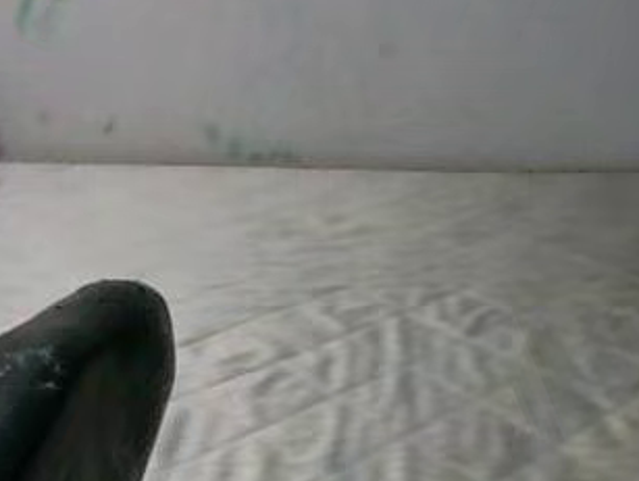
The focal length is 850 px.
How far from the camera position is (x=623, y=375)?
828 millimetres

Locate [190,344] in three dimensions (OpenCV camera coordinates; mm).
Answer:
(-134, 110, 905)

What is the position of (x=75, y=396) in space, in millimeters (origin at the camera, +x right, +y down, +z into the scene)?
(-21, 13, 74)

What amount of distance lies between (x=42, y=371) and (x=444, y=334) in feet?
2.816

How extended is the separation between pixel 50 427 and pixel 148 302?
2.9cm

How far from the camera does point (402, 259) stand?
1.091m

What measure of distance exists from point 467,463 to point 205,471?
22.1cm

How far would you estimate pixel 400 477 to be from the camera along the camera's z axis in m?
0.697

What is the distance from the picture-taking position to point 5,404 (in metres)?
0.069

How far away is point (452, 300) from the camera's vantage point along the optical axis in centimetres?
98.3

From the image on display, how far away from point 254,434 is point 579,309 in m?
0.415

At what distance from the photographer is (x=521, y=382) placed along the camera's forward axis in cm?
82.2

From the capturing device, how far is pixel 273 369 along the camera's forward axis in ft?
2.814

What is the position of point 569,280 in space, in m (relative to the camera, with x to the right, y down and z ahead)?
(0.306, 0.048, 1.021)

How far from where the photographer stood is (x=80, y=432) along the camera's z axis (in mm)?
74

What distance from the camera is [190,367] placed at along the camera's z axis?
862 mm
